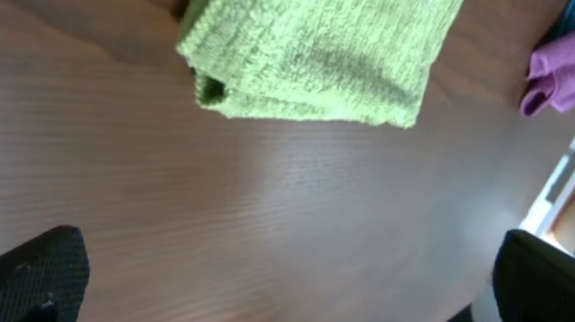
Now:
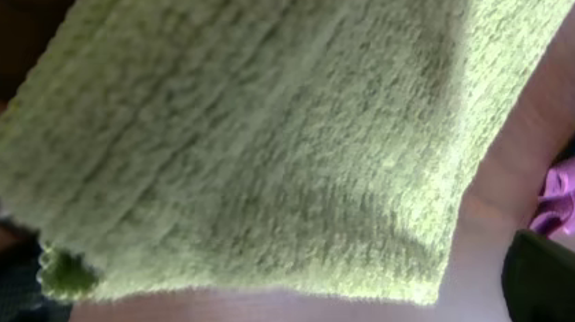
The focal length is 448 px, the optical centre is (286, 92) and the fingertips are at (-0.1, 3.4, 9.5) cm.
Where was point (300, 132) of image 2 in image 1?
[320, 21]
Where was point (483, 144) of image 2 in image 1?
[444, 27]
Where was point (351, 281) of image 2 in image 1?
[355, 100]
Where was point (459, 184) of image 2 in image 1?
[427, 54]
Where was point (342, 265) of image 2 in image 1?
[348, 91]
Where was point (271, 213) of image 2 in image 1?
[308, 61]
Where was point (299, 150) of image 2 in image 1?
[320, 30]
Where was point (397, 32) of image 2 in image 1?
out of view
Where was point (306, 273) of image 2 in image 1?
[329, 93]
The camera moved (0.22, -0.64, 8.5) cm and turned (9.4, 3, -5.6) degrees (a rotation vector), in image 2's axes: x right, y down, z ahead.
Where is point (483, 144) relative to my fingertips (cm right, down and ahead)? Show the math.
Same point in image 1: (444, 27)
Lens distortion: small
Without the rotation = (444, 27) rotated by (-9.4, -3, 5.6) degrees = (419, 115)
Shift in x = 419 − 483 = -64 px
Pixels from centre = 419 − 286 = 133 px
Depth = (focal length × move right − pixels from centre × move ahead) ÷ shift = (448 × 0.22 − 133 × 8.5) ÷ (-64) = (98.56 − 1130.5) ÷ (-64) = -1031.94 ÷ (-64) = 16.1 cm
Right of the camera = (x − centre x) × depth ÷ focal length = (483 − 286) × 16.1 ÷ 448 = 7.1 cm
Down from the camera = (y − centre y) × depth ÷ focal length = (144 − 92) × 16.1 ÷ 448 = 1.9 cm
From the fingertips = (right, down, depth) − fingertips = (7.1, 1.9, 16.1) − (-0.1, 3.4, 9.5) = (7.2, -1.5, 6.6) cm
Between the fingers? no
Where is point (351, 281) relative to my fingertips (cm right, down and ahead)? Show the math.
Same point in image 1: (355, 100)
Lens distortion: small
Without the rotation = (355, 100) rotated by (-9.4, -3, 5.6) degrees = (327, 180)
Shift in y = 180 − 281 = -101 px
Pixels from centre = 180 − 92 = 88 px
Depth = (focal length × move down − pixels from centre × move ahead) ÷ shift = (448 × (-0.64) − 88 × 8.5) ÷ (-101) = (-286.72 − 748) ÷ (-101) = -1034.72 ÷ (-101) = 10.2 cm
Right of the camera = (x − centre x) × depth ÷ focal length = (351 − 286) × 10.2 ÷ 448 = 1.5 cm
Down from the camera = (y − centre y) × depth ÷ focal length = (281 − 92) × 10.2 ÷ 448 = 4.3 cm
From the fingertips = (right, down, depth) − fingertips = (1.5, 4.3, 10.2) − (-0.1, 3.4, 9.5) = (1.6, 0.9, 0.7) cm
Between the fingers? maybe
